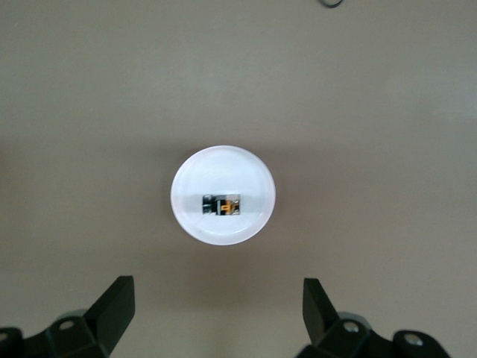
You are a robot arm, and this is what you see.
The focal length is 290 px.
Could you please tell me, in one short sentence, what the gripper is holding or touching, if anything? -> The gripper isn't holding or touching anything.
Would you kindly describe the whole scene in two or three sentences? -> A round white dish sits on a plain grey-beige surface, with a small black, orange and silvery item in its middle. Two black gripper fingers reach in from the bottom corners, and part of a dark curved object shows at the top edge.
Is the gripper lined up with the spot at x=222, y=205 to within 1 centimetre? True or false? -> false
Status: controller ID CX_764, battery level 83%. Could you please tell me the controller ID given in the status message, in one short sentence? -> The controller ID is CX_764.
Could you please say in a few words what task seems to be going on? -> Possibly reaching for the small item
If the jaws kept going straight ahead, would they pass within 2 centimetres of the plate at x=224, y=166? True or false? -> false
